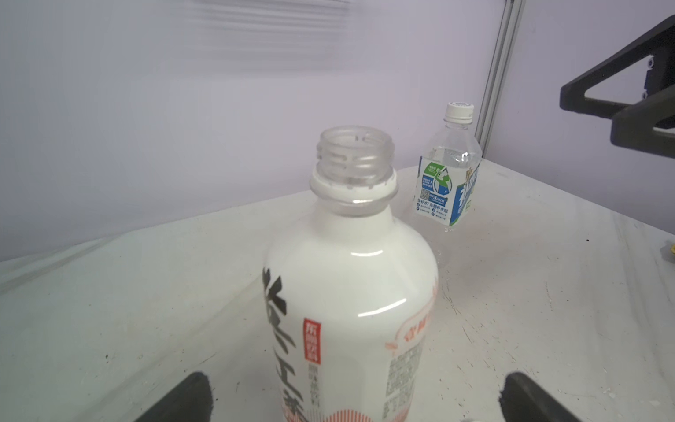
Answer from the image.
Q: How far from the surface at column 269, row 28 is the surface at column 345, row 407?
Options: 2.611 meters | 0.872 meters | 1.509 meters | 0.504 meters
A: 0.504 meters
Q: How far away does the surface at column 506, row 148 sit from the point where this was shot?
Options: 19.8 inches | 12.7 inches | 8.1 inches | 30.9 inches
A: 30.9 inches
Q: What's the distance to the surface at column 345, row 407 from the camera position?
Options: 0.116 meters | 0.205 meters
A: 0.116 meters
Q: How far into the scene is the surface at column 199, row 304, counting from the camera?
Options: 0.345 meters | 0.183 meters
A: 0.345 meters
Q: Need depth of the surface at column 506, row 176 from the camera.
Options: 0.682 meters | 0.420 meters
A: 0.682 meters
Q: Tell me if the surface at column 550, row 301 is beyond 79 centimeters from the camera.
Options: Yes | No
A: No
